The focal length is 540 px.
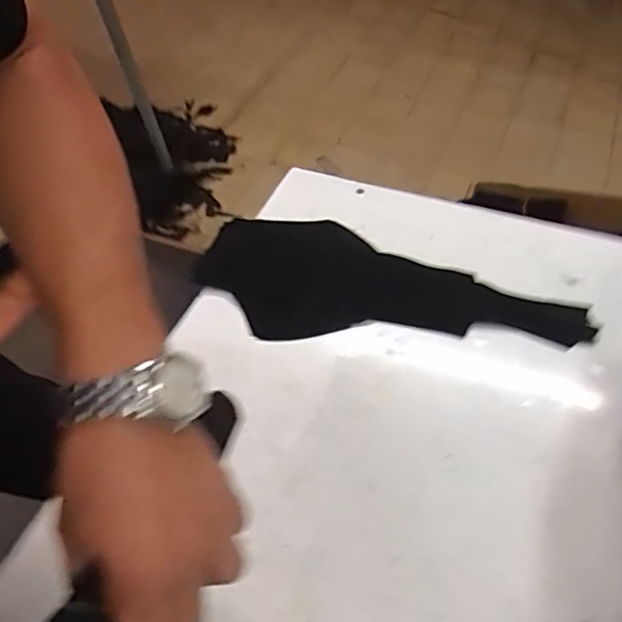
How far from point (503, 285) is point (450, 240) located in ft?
0.313

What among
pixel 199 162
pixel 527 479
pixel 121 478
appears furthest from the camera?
pixel 199 162

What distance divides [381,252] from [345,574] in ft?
1.220

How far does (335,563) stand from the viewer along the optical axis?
49.6cm

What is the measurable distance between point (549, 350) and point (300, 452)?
0.959ft

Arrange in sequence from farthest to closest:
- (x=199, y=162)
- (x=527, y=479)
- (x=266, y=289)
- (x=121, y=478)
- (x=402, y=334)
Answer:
1. (x=199, y=162)
2. (x=266, y=289)
3. (x=402, y=334)
4. (x=527, y=479)
5. (x=121, y=478)

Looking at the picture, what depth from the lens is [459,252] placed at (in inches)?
26.33

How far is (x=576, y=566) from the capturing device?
0.450 m

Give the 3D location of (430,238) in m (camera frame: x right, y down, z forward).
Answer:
(0.158, -0.096, 0.695)

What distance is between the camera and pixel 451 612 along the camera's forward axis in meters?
0.454

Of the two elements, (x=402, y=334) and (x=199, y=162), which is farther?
(x=199, y=162)

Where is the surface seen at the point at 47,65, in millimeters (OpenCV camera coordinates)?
(-151, -144, 339)

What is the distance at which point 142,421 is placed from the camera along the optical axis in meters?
0.302

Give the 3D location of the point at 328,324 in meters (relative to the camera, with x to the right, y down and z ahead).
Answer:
(0.023, 0.015, 0.639)

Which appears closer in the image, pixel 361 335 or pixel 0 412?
pixel 0 412

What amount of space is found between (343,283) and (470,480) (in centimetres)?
27.7

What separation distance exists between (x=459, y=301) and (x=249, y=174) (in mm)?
1571

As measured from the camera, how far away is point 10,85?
0.338 meters

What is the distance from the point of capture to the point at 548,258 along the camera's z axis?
643 millimetres

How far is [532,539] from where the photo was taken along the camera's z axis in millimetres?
469

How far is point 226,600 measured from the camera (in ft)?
1.593

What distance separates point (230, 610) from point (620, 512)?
35.3 centimetres
